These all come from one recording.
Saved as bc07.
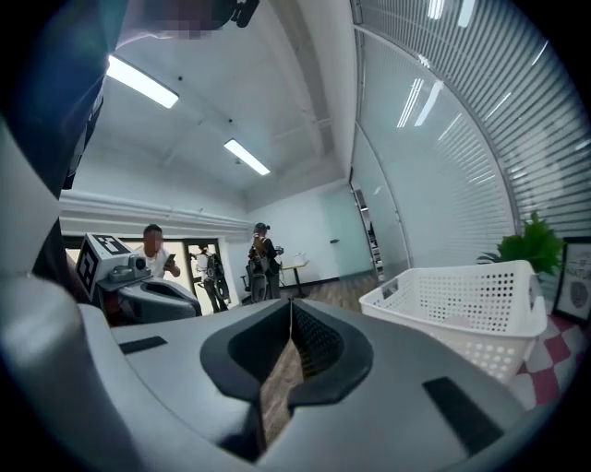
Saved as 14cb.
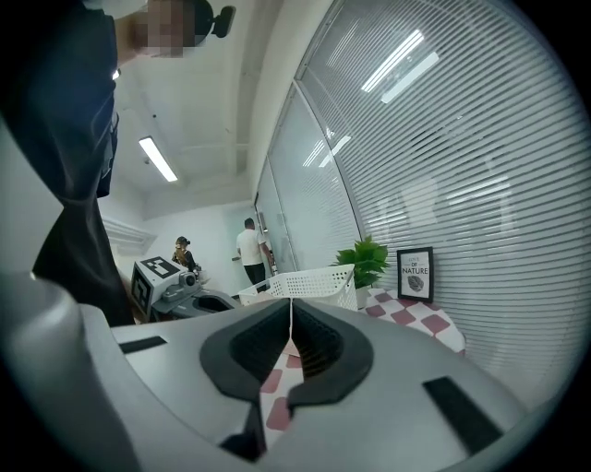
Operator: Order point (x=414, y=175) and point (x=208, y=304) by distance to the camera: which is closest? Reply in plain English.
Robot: Of point (x=414, y=175) and point (x=208, y=304), nearest the camera position is point (x=208, y=304).
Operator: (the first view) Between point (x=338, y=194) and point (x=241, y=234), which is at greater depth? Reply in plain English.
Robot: Measured from the camera, the farther of point (x=338, y=194) and point (x=241, y=234) is point (x=241, y=234).
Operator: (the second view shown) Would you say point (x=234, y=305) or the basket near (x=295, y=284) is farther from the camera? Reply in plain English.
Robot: Comparing the basket near (x=295, y=284) and point (x=234, y=305), the more distant object is the basket near (x=295, y=284).
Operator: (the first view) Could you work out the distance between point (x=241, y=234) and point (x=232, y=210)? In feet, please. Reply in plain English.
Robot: Taking depth into account, point (x=241, y=234) and point (x=232, y=210) are 2.5 feet apart.
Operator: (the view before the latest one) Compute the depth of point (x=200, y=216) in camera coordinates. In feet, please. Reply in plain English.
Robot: Seen from the camera, point (x=200, y=216) lies at a depth of 7.6 feet.
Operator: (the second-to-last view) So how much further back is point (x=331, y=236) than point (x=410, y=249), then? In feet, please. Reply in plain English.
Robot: Taking point (x=410, y=249) as the reference, point (x=331, y=236) is farther away by 7.4 feet.
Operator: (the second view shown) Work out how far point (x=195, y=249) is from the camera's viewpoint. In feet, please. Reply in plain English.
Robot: The picture puts point (x=195, y=249) at a depth of 9.9 feet.
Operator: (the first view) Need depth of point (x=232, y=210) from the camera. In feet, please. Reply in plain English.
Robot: Looking through the camera, point (x=232, y=210) is about 11.8 feet away.
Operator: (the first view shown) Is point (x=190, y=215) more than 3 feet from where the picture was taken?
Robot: yes
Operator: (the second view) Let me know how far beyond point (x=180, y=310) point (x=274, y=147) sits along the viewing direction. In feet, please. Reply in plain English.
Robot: Seen from the camera, point (x=274, y=147) lies further off than point (x=180, y=310) by about 4.9 feet.
